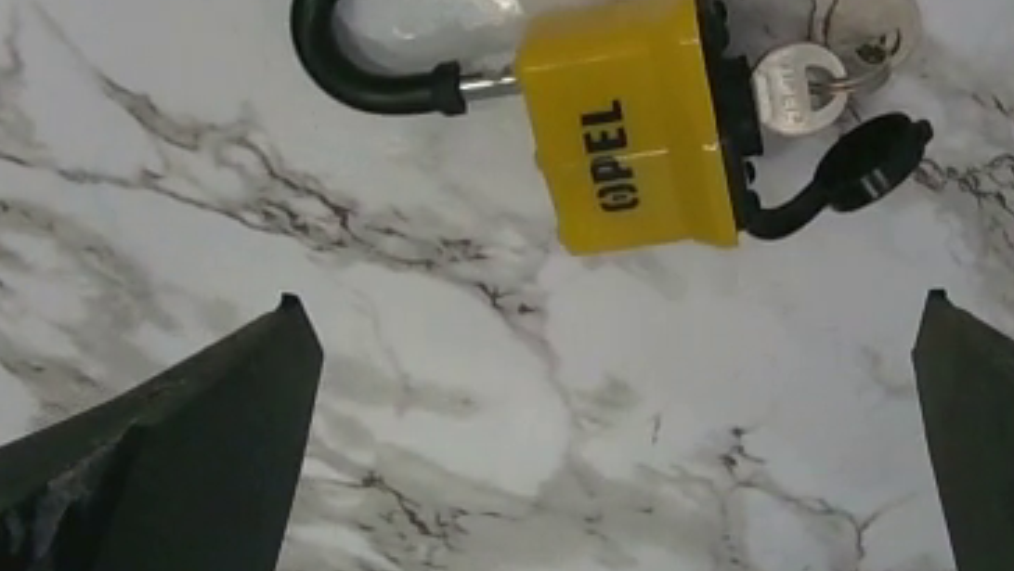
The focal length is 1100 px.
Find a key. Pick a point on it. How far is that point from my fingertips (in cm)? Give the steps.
Where the fingertips would meet: at (611, 329), depth: about 14.9 cm
Key: at (795, 101), depth: about 20.6 cm
Ahead = object depth - fingertip depth = 20.6 - 14.9 = 5.7 cm
Right of the fingertips: about 3.2 cm
Down from the fingertips: about -3.5 cm
Distance = sqrt(ahead^2 + right^2 + down^2) = sqrt(5.7^2 + 3.2^2 + (-3.5)^2) = 7.4 cm
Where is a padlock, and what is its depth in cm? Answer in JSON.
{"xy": [633, 82], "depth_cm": 19.1}
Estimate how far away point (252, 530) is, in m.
0.124
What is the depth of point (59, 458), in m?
0.092
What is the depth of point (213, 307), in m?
0.241
